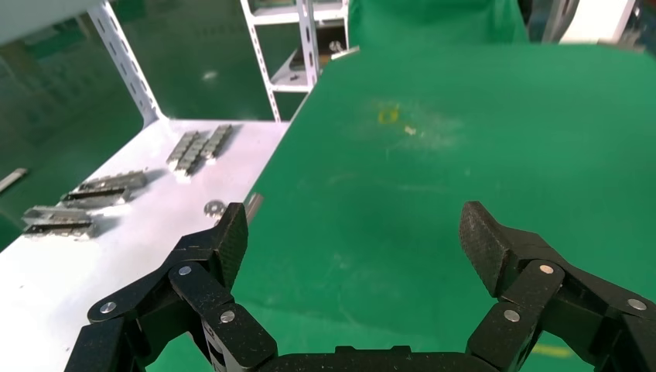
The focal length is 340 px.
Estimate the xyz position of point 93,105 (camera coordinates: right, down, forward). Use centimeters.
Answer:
(-187.1, -67.6, 265.0)

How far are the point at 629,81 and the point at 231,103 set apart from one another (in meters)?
2.290

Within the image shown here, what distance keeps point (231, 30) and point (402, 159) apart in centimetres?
347.1

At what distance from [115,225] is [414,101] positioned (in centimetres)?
56.5

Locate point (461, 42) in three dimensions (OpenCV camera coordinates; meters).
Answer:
(0.497, -0.553, 1.253)

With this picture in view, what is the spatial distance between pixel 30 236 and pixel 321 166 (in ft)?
1.745

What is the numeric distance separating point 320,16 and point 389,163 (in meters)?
1.200

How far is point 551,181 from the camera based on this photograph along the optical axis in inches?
15.78

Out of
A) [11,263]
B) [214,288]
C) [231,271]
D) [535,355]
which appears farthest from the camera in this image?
[11,263]

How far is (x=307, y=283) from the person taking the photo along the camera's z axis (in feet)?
1.093

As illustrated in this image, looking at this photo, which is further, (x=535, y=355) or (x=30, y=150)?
(x=30, y=150)

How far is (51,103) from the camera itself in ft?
8.767

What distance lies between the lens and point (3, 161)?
218.6 centimetres

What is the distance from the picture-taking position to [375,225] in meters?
0.378

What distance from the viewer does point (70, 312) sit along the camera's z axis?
473 millimetres

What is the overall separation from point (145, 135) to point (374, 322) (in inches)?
29.86

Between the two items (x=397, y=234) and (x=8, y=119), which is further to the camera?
(x=8, y=119)

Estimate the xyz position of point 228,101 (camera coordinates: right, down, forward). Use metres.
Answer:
(-0.738, -0.655, 2.475)

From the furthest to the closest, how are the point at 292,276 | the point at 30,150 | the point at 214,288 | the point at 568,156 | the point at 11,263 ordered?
the point at 30,150 > the point at 11,263 > the point at 568,156 > the point at 292,276 > the point at 214,288

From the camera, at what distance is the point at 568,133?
1.524 feet

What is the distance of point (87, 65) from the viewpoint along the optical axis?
309.8cm

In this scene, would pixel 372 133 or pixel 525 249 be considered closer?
pixel 525 249

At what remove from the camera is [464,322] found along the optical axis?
0.939ft
